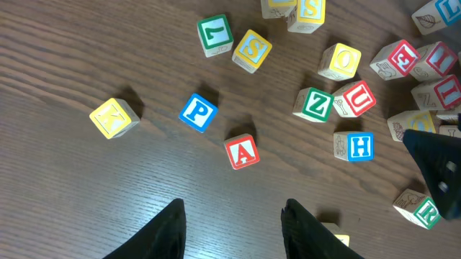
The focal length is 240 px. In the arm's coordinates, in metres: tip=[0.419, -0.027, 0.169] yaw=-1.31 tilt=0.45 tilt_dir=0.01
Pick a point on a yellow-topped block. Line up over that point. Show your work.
Yellow-topped block: at (114, 118)
Going straight down, the gripper lands at: (213, 155)
Offset right in the picture ~ -0.098 m
Offset up in the picture ~ 0.041 m
Picture right, in the arm's axes = (cos(yaw), sin(yaw)) = (cos(-1.31), sin(-1.31)) = (0.258, -0.966)
Picture up, in the arm's axes = (-sin(yaw), cos(yaw)) = (0.966, 0.258)
Move = offset right * picture right + offset up * picture up = -0.098 * (0.258, -0.966) + 0.041 * (0.966, 0.258) = (0.014, 0.105) m
Target = tip + move = (0.419, -0.027) + (0.014, 0.105) = (0.433, 0.078) m
Distance to move = sqrt(0.014**2 + 0.105**2) = 0.106 m
Lined up before moving (within 0.02 m)? 0.106 >= 0.02, so no
